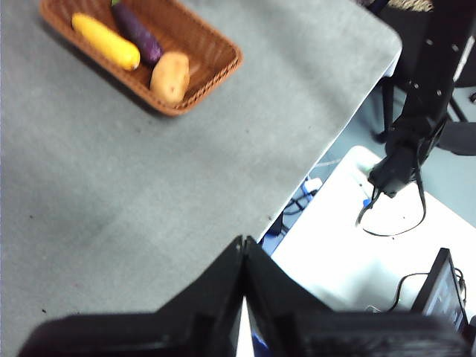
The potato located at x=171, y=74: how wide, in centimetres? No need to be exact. 6 centimetres.
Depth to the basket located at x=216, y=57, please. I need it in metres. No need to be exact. 0.61 metres.
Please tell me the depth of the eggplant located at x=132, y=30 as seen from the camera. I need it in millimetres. 584 millimetres.
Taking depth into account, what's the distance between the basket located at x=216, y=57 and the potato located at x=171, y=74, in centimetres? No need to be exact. 12 centimetres.
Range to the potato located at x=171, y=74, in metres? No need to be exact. 0.53 metres.
